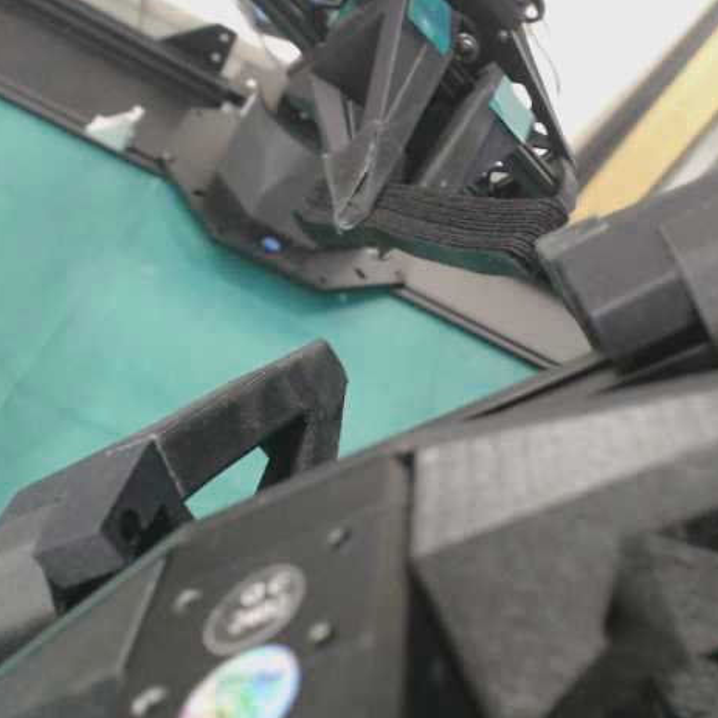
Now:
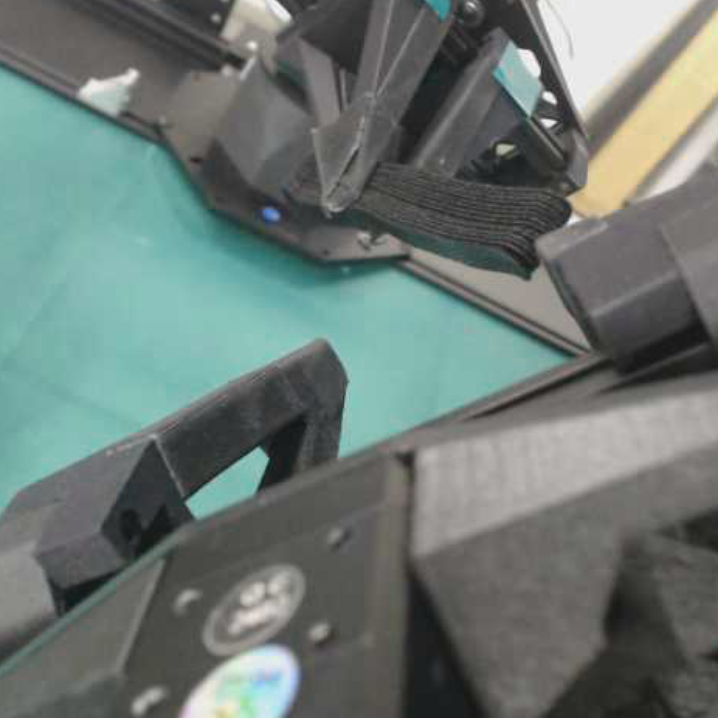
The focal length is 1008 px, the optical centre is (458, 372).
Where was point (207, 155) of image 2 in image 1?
[208, 188]
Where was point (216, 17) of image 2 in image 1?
[216, 57]
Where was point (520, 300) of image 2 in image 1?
[509, 325]
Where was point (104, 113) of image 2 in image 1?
[110, 149]
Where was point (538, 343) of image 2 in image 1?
[527, 365]
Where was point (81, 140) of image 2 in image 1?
[88, 174]
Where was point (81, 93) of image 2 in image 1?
[88, 130]
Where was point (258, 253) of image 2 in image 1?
[258, 282]
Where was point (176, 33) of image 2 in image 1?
[177, 72]
